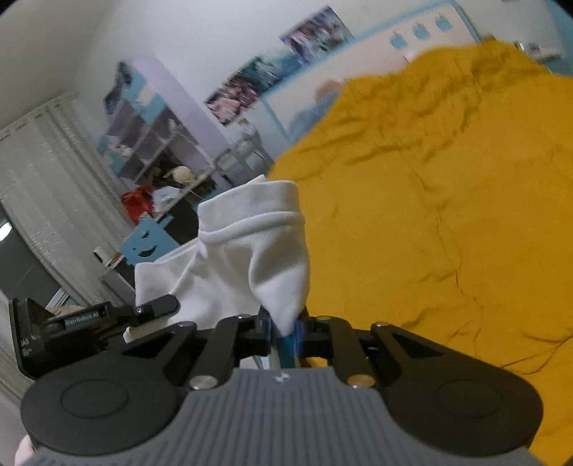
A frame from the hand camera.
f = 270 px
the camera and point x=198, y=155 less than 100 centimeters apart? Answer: No.
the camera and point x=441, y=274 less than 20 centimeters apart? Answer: No.
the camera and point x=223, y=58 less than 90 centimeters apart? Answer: No.
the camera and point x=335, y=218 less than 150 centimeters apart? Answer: Yes.
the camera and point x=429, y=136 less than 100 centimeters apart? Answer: Yes.
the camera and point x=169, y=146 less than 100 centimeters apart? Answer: No.
